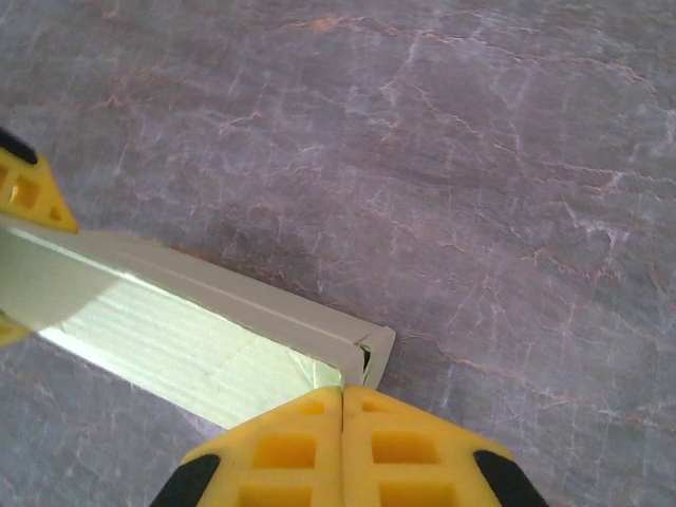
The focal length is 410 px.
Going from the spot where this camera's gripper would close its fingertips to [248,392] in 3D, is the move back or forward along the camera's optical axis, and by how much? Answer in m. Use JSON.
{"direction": "forward", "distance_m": 0.023}

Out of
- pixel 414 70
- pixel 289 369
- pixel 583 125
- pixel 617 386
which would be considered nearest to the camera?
pixel 289 369

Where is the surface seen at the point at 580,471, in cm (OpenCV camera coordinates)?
(11.6, 10.8, 20.0)

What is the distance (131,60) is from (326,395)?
0.965 ft

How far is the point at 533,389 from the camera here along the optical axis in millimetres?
209

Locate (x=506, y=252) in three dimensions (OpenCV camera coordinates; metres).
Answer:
(0.089, 0.002, 0.222)

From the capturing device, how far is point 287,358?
11.1 centimetres

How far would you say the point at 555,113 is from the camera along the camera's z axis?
230 mm

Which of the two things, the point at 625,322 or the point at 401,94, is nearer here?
the point at 625,322

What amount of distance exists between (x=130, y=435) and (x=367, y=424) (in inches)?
8.88

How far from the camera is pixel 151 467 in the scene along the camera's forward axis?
0.23 meters

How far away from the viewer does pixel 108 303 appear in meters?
0.14

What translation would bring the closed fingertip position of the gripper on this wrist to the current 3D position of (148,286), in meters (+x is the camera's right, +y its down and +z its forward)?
(-0.062, -0.024, 0.037)

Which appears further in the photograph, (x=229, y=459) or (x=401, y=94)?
(x=401, y=94)

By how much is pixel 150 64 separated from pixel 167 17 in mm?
37

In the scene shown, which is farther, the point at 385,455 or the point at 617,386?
the point at 617,386

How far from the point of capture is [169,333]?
0.419 feet

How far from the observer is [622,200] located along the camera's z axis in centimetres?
21.7

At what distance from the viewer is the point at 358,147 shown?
0.25 m

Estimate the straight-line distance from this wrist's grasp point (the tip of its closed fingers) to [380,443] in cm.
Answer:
2.3

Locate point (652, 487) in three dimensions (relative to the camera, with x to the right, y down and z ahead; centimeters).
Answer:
(14.7, 11.2, 19.4)

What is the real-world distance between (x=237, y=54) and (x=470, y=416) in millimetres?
261

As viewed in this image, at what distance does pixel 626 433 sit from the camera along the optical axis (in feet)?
0.65

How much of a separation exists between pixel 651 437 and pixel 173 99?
0.33 metres

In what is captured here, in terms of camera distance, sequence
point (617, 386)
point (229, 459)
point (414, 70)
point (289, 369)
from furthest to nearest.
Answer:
point (414, 70) → point (617, 386) → point (289, 369) → point (229, 459)

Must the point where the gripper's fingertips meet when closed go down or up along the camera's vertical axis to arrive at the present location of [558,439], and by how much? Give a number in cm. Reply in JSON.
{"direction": "down", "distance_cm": 5.9}

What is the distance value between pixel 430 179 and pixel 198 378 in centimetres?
16.6
